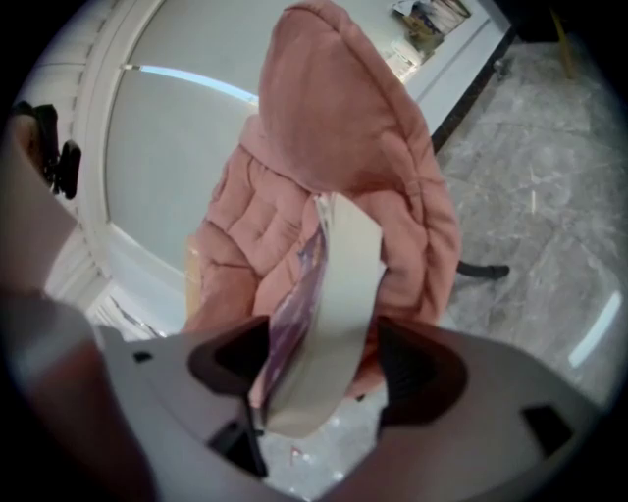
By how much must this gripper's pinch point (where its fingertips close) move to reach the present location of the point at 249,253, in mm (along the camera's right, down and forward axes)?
(-240, -31, 399)

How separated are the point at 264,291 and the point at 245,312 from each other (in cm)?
7.1

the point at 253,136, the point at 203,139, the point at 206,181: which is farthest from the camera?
the point at 206,181

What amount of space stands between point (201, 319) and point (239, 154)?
0.589m

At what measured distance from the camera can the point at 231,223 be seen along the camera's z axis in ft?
1.786

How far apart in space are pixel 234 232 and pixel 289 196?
0.295 meters

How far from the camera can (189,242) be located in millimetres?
788

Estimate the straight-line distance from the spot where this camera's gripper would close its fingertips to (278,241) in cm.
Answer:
37.3

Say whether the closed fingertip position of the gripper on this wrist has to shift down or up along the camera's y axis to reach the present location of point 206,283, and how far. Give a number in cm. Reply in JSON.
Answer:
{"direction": "down", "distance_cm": 6.3}

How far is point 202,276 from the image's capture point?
45.2 cm

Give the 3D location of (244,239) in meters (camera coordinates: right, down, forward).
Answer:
(-0.275, -0.029, 0.520)

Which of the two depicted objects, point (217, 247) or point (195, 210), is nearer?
point (217, 247)

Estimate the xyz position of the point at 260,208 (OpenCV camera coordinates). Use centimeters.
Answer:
(-20.7, -14.0, 50.1)

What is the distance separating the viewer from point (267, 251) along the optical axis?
0.468 m

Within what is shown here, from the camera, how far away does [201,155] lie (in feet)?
2.286

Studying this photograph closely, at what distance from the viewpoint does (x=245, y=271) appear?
47.1 centimetres

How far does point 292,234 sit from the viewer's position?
1.445 feet

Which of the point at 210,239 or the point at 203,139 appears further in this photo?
the point at 203,139

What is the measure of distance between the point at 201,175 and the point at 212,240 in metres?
0.604

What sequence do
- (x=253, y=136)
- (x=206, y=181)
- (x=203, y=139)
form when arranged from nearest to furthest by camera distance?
(x=253, y=136), (x=203, y=139), (x=206, y=181)

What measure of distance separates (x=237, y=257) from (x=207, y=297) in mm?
208

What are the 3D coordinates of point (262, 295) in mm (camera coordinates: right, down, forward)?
(-146, 126, 362)

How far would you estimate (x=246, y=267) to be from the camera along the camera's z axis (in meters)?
0.491

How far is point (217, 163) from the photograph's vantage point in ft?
2.419

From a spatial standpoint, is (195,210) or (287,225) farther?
(195,210)

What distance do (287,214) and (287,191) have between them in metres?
0.068
